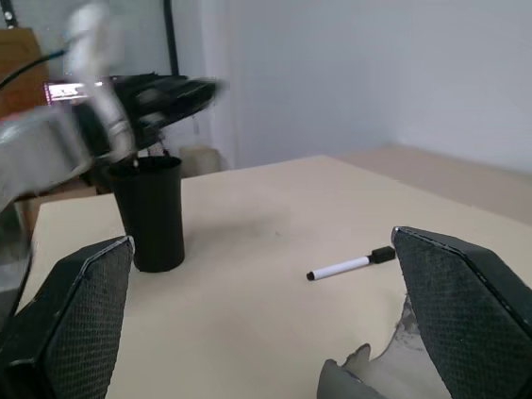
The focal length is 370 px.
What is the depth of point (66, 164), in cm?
30.4
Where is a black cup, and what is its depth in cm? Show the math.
Pixel: (157, 174)
Edge pixels: (121, 215), (181, 213)
Apparent size = √((181 − 121)² + (215 − 213)²) = 60 px
True size ≈ 6.0 cm
Distance = focal length × true size ÷ apparent size = 370 × 6.0 ÷ 60 = 37.0 cm
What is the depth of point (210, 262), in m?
0.421
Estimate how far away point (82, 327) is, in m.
0.067
